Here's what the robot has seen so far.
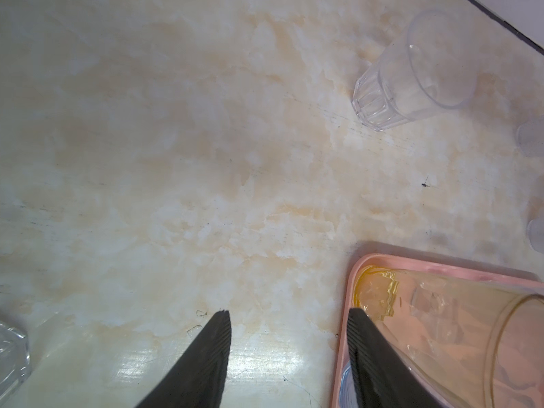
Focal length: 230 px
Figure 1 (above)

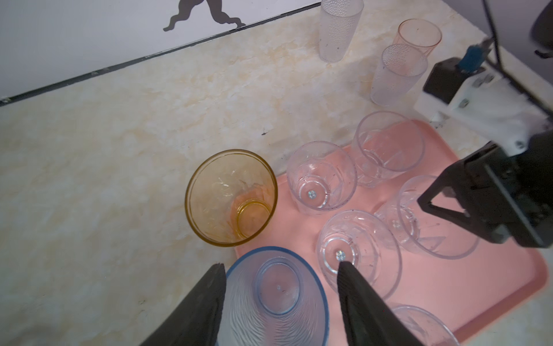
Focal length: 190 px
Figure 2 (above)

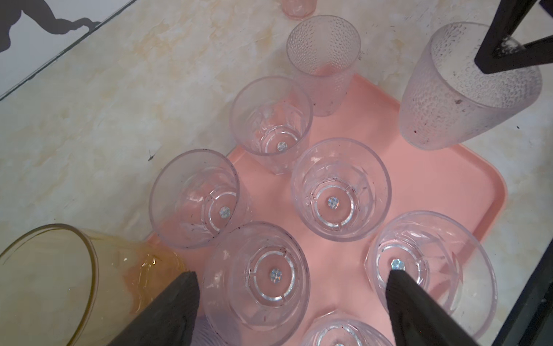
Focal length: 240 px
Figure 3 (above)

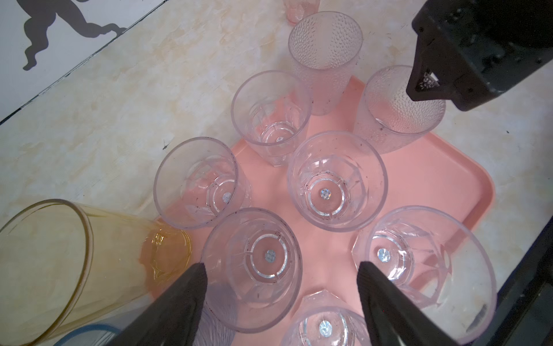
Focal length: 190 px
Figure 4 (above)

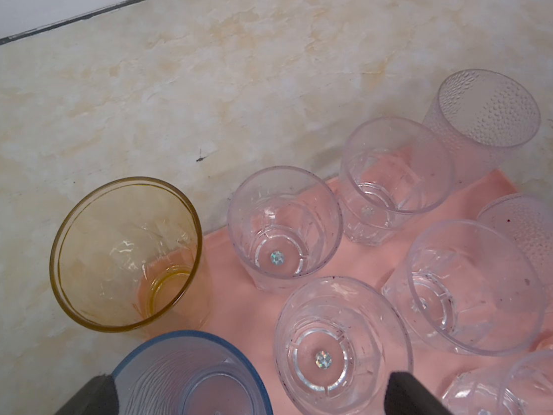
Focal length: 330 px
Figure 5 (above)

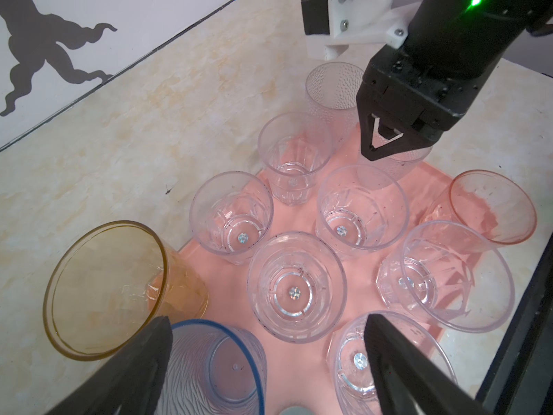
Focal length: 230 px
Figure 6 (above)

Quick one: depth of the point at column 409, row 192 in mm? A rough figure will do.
Around 327 millimetres.
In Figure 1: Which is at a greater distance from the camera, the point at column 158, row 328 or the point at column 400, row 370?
Probably the point at column 158, row 328.
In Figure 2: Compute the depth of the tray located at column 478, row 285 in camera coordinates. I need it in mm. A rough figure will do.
Close to 256 millimetres.
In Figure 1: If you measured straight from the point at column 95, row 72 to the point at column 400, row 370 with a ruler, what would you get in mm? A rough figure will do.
They're about 267 millimetres apart.
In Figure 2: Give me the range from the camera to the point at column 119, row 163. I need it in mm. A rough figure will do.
Roughly 349 millimetres.
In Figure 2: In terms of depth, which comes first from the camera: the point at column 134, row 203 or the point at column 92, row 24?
The point at column 134, row 203 is nearer the lens.
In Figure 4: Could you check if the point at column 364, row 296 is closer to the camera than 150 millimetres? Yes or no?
yes
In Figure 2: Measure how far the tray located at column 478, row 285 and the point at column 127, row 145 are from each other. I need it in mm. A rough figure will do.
I'd say 590 millimetres.
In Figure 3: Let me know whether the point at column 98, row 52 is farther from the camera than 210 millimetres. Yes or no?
yes
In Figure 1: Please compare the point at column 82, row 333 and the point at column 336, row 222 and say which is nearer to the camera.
The point at column 82, row 333 is nearer the lens.
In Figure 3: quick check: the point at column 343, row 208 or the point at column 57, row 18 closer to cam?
That would be the point at column 343, row 208.
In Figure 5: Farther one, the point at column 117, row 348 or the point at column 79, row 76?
My answer is the point at column 79, row 76.
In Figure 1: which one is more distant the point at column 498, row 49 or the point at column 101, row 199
The point at column 498, row 49 is the more distant one.
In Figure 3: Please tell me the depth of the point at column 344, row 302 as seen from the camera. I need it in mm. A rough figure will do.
Its depth is about 262 millimetres.
